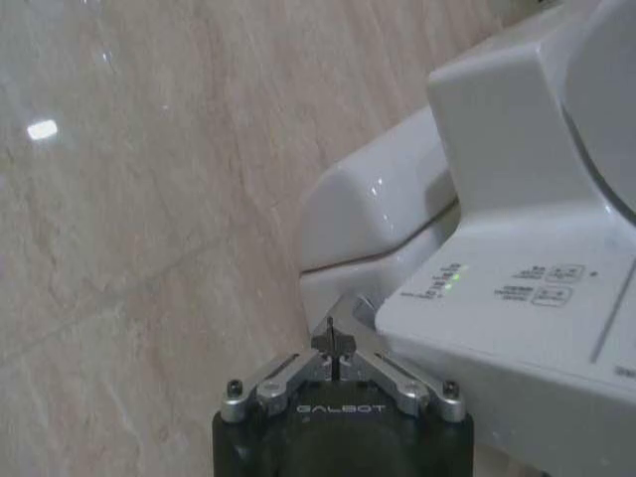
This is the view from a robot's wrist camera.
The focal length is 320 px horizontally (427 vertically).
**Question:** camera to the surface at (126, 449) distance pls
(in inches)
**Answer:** Approx. 9.0 inches.

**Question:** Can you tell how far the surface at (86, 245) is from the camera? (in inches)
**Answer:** Approx. 9.6 inches.

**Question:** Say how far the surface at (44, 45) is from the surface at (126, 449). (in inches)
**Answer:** Approx. 9.7 inches.

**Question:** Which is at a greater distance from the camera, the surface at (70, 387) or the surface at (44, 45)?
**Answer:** The surface at (44, 45).

